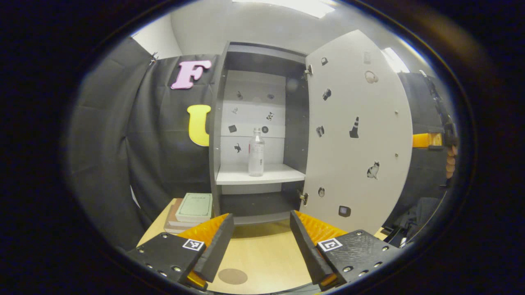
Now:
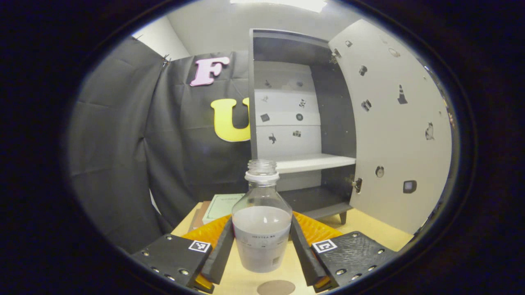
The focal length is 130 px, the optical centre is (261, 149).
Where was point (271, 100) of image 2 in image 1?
[240, 112]
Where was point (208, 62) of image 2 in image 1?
[190, 65]
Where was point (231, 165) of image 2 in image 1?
[201, 167]
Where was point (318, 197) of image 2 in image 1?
[276, 202]
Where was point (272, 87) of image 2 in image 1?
[243, 99]
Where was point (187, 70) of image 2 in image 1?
[170, 72]
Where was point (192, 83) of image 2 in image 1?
[172, 86]
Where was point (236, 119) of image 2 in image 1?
[208, 125]
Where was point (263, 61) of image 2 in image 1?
[239, 71]
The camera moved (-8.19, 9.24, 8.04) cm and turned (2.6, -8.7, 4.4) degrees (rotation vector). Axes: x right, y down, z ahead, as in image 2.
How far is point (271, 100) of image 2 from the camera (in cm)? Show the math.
Same point in image 1: (240, 112)
Lens distortion: too large to triangulate
Depth ≈ 63.7 cm
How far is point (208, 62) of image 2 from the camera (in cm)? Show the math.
Same point in image 1: (190, 65)
Lens distortion: too large to triangulate
Depth ≈ 78.4 cm
